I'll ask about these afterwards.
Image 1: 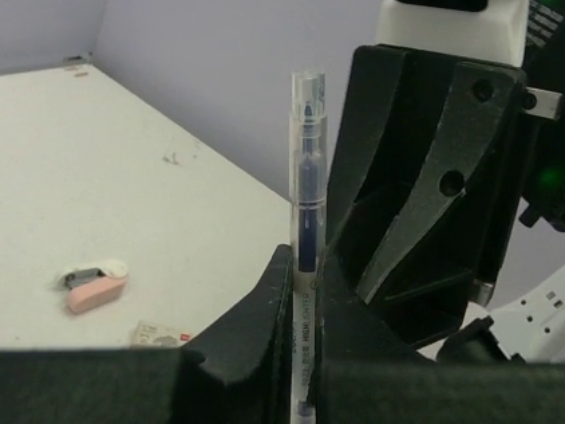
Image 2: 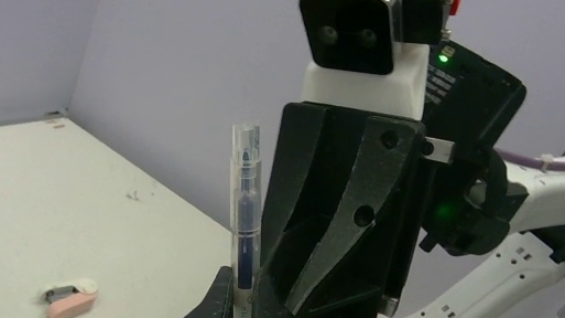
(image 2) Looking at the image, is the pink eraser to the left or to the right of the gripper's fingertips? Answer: left
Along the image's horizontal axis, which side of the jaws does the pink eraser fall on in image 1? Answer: left
